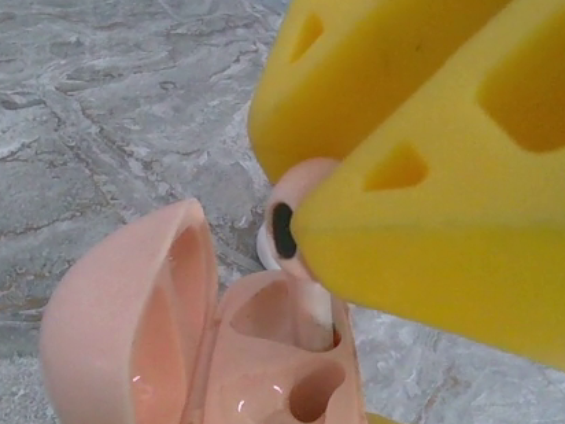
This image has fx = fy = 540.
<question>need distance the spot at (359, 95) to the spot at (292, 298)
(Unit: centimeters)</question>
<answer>A string stretched from the spot at (359, 95) to the spot at (292, 298) would measure 3.3 centimeters.</answer>
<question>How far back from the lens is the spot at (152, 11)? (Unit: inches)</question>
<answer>Measured from the camera, the spot at (152, 11) is 19.1 inches away.</answer>
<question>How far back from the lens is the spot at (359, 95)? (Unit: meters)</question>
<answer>Measured from the camera, the spot at (359, 95) is 0.064 meters away.</answer>
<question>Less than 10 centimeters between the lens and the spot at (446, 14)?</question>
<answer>Yep</answer>
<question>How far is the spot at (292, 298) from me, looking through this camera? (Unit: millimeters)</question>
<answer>Along the camera's viewing axis, the spot at (292, 298) is 82 millimeters out.</answer>
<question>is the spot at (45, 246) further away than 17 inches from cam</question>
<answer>Nope</answer>
